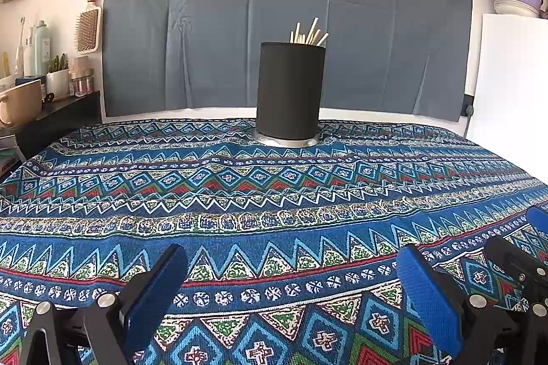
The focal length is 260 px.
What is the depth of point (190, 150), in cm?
36.9
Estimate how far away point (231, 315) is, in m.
0.137
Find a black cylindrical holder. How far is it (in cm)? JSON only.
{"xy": [291, 93], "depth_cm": 38.4}
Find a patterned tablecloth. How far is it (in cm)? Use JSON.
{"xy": [292, 202], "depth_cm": 26.3}
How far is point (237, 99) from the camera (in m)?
0.632
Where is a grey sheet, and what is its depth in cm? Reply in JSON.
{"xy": [284, 17], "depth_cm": 56.1}
